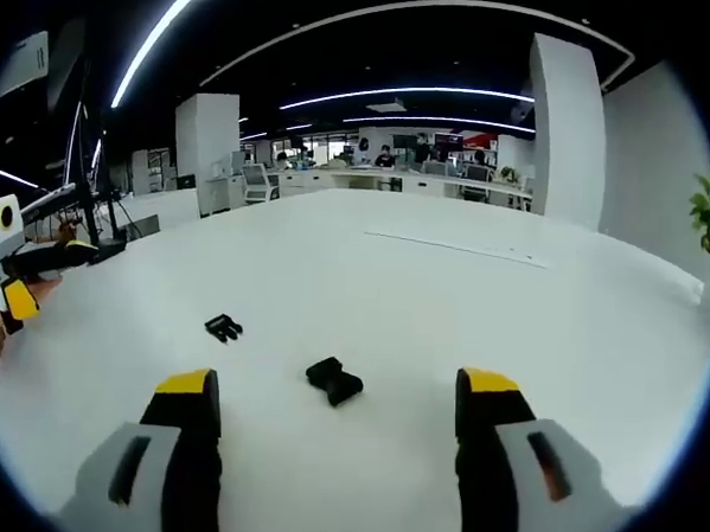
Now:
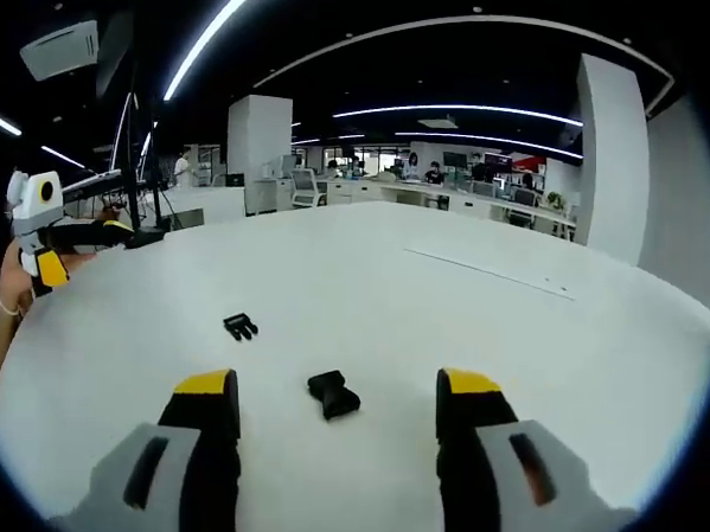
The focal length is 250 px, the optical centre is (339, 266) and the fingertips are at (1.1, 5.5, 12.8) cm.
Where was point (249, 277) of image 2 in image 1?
[221, 277]
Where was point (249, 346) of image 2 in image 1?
[236, 345]
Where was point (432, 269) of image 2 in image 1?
[402, 250]
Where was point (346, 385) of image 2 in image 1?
[344, 370]
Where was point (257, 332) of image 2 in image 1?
[242, 331]
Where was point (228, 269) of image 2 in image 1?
[197, 272]
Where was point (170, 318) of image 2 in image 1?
[146, 330]
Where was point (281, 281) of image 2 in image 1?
[254, 277]
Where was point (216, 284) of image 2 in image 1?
[187, 290]
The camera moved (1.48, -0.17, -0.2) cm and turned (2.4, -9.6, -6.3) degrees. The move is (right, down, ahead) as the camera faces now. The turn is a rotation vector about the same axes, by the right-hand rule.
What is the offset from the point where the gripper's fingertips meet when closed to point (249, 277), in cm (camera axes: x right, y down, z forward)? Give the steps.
Same point in image 1: (221, 277)
Lens distortion: too large to triangulate
Depth ≈ 27.8 cm
Right of the camera ≈ -10.5 cm
Down from the camera ≈ 1.3 cm
Offset = (right, down, depth) - fingertips = (-10.5, 1.3, 27.8) - (1.1, 5.5, 12.8) = (-11.6, -4.2, 15.0) cm
Between the fingers? no
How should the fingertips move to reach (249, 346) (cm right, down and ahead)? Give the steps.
Same point in image 1: (236, 345)
Lens distortion: too large to triangulate
Depth ≈ 16.7 cm
Right of the camera ≈ -6.5 cm
Down from the camera ≈ 5.8 cm
Offset = (right, down, depth) - fingertips = (-6.5, 5.8, 16.7) - (1.1, 5.5, 12.8) = (-7.6, 0.3, 3.9) cm
Between the fingers? no
